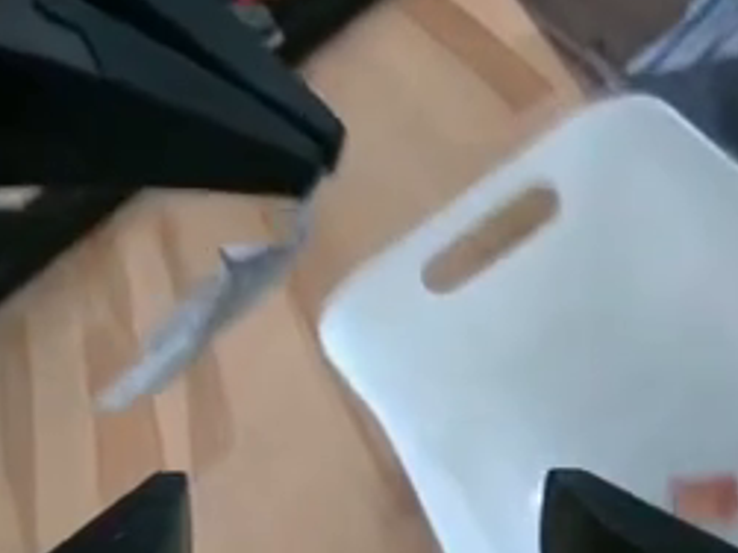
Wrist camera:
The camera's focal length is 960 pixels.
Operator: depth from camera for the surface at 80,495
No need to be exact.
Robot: 49 cm, roughly.
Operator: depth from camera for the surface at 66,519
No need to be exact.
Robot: 48 cm, roughly.
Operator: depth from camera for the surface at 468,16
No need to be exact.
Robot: 58 cm, roughly.
